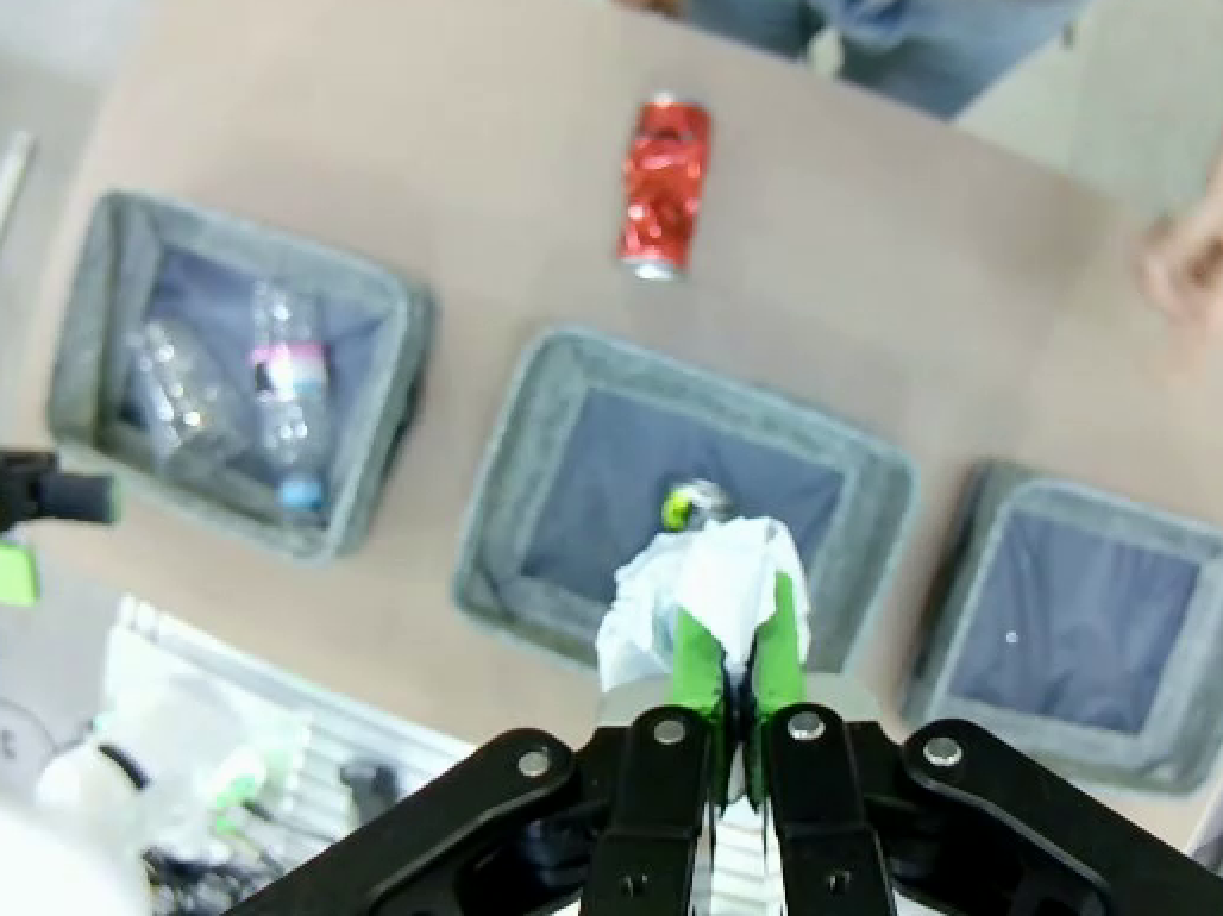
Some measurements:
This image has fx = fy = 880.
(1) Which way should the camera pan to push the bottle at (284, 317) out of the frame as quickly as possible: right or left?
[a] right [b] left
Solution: [a] right
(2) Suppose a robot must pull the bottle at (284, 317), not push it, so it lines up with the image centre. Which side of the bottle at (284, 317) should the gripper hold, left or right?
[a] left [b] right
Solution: [b] right
